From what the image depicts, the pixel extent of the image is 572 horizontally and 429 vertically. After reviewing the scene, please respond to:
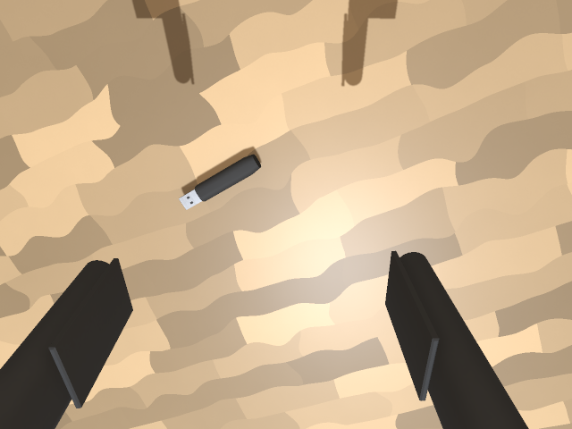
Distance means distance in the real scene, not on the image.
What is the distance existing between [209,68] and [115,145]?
0.239 ft

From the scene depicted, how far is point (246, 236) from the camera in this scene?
0.752 feet

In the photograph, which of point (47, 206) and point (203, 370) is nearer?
point (47, 206)

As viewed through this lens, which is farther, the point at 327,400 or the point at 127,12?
the point at 327,400

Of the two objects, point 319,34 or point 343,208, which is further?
point 343,208

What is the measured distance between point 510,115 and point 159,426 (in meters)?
0.322

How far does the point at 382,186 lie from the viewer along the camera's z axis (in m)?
0.212

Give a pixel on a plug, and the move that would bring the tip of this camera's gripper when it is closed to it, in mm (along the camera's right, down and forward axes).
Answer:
(221,180), offset (-28, -38, 104)

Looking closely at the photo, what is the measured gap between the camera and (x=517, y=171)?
203 millimetres

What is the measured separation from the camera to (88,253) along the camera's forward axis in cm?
24.2

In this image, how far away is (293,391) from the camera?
10.44 inches

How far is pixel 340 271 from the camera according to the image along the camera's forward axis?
0.231m

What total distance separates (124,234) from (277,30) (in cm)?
15.3

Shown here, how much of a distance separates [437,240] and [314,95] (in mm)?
112

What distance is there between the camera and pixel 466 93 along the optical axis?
0.192 m

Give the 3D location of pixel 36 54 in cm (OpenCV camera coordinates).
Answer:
(-13.9, -8.9, 20.4)

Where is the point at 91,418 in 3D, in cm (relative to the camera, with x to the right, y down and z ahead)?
(-15.4, 16.1, 29.1)

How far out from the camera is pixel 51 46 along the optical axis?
0.663 feet
